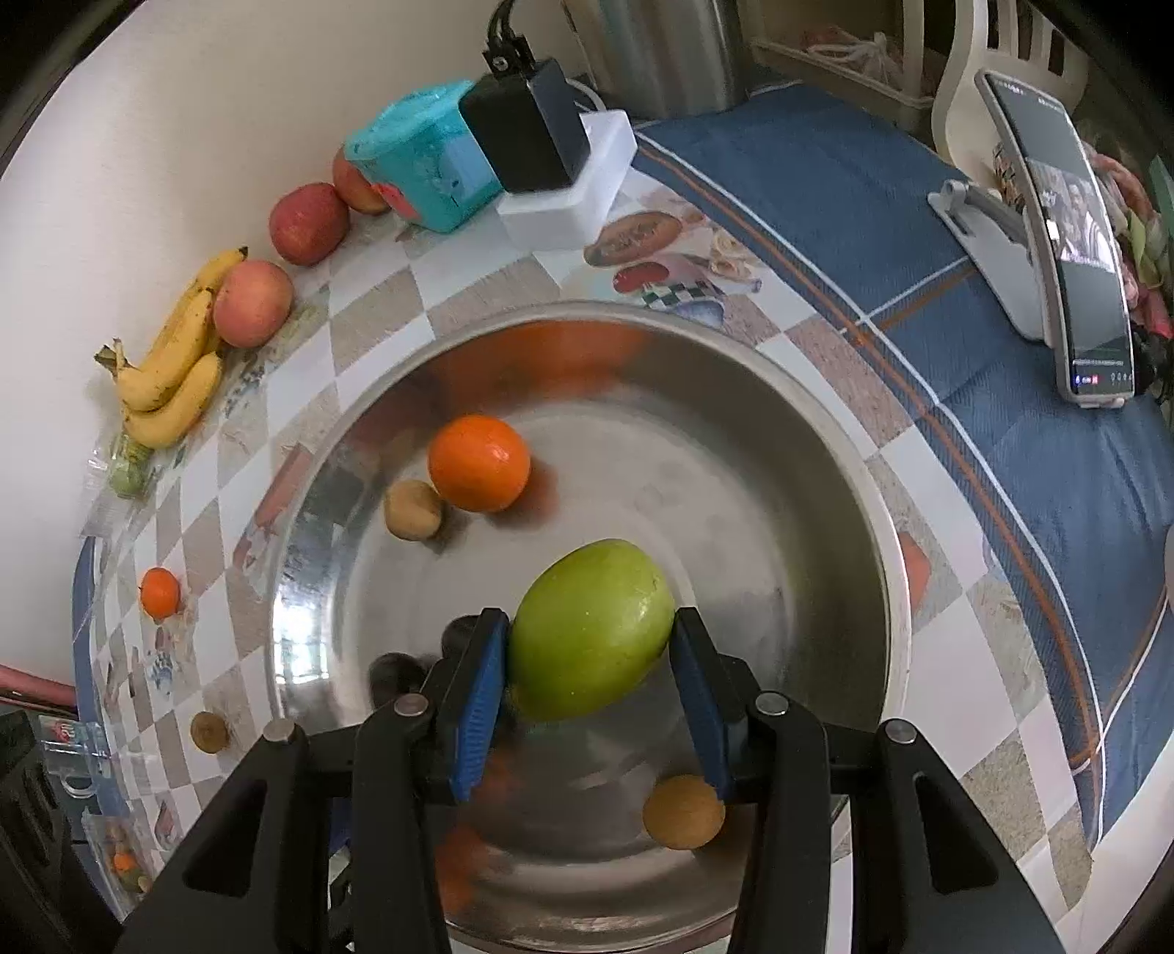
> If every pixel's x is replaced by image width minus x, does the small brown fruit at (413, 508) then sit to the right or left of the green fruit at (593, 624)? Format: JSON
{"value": "right"}
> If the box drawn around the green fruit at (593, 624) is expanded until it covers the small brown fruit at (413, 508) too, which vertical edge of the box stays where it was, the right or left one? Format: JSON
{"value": "right"}
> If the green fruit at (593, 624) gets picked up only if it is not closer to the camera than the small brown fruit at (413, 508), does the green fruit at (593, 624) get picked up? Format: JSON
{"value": "no"}
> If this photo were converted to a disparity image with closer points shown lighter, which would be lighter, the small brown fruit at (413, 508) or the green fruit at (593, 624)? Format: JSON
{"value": "the green fruit"}
